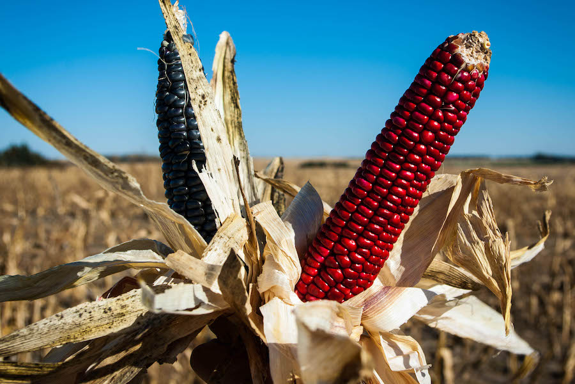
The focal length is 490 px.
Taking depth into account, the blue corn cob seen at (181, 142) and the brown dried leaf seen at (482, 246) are eight inches apart.
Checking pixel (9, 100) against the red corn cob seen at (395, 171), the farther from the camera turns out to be the red corn cob seen at (395, 171).
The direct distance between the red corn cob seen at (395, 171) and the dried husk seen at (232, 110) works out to five inches.
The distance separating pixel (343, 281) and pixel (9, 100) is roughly eight inches.
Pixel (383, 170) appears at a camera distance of eleven inches.
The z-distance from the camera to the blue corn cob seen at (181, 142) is twelve inches.
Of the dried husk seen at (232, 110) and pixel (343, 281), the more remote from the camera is the dried husk seen at (232, 110).
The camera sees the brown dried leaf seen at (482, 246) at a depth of twelve inches.
